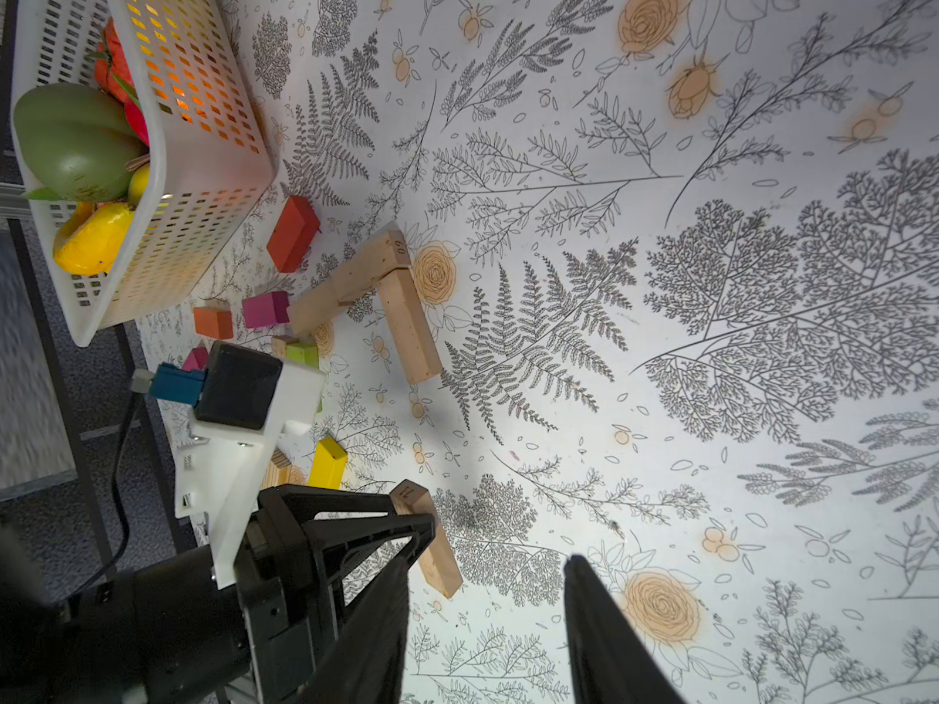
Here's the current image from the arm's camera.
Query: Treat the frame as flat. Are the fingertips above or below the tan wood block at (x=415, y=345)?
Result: below
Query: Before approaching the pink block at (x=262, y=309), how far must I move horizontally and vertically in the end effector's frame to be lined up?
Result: left: 21.8 centimeters, then down: 4.8 centimeters
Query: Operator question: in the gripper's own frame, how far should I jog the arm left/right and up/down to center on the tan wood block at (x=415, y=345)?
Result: left: 4.9 centimeters, then down: 3.2 centimeters
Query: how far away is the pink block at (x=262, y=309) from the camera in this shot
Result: 38.7 centimeters
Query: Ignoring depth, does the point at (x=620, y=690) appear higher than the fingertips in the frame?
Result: no
